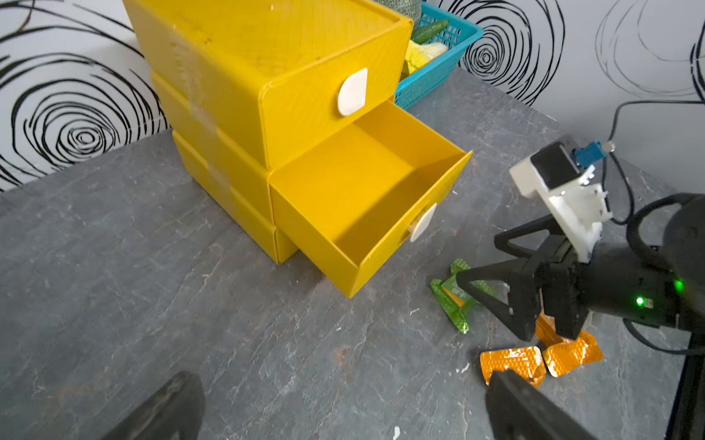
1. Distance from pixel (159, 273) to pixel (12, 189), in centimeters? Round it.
The distance is about 25 cm.
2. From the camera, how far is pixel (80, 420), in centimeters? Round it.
About 27 cm.
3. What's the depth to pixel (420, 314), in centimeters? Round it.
Depth: 37 cm.
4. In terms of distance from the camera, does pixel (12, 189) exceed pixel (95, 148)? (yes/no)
no
